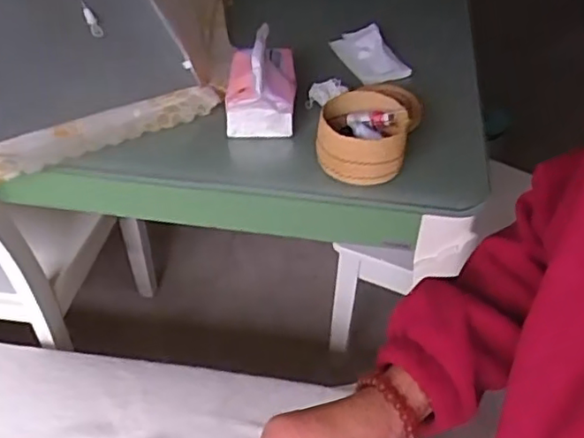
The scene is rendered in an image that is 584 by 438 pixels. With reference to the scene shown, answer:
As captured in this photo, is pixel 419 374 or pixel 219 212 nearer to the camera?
pixel 419 374

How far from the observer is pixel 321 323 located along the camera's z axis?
1.57 metres

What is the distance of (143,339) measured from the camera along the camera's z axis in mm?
1532

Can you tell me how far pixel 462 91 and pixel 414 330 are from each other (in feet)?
2.01

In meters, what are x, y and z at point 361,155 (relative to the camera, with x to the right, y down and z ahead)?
(0.084, -0.076, 0.745)

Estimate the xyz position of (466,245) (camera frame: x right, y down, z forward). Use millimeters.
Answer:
(226, 34, 796)

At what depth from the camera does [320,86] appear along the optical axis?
35.09 inches

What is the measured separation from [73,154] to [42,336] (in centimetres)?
44.0

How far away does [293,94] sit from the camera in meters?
0.85

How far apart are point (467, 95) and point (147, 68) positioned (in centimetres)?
52.0

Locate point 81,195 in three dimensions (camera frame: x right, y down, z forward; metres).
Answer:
(-0.278, -0.031, 0.843)

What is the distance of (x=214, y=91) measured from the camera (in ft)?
2.97

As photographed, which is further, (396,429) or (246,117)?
(246,117)

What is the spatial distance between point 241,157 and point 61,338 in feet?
1.69

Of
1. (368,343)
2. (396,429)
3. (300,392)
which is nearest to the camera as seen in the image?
(396,429)

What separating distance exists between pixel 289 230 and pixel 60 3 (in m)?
0.53

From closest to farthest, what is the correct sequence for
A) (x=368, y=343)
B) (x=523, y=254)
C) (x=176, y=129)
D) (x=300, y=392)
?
(x=523, y=254)
(x=176, y=129)
(x=300, y=392)
(x=368, y=343)

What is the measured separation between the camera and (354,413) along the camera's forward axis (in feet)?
1.24

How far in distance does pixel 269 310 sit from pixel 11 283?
26.53 inches

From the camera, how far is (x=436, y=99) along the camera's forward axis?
0.94 metres

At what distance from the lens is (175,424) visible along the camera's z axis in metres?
0.93

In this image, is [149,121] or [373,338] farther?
[373,338]

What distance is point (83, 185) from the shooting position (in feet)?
2.70
